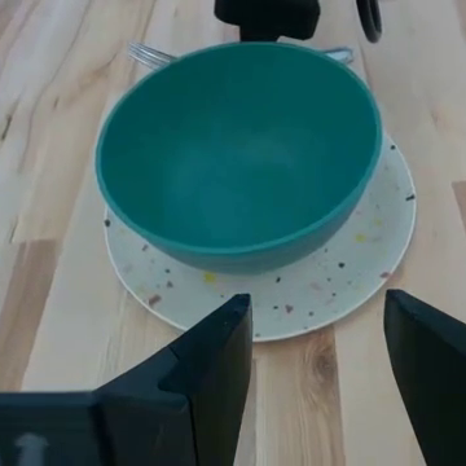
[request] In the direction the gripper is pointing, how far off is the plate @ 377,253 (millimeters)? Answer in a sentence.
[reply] The approach-axis offset between the TCP and the plate @ 377,253 is 137 millimeters.
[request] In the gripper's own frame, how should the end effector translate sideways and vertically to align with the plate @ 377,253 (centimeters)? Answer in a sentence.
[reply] To center the plate @ 377,253 on the tool axis, the gripper moves 4.9 centimeters to the right and 3.9 centimeters down.
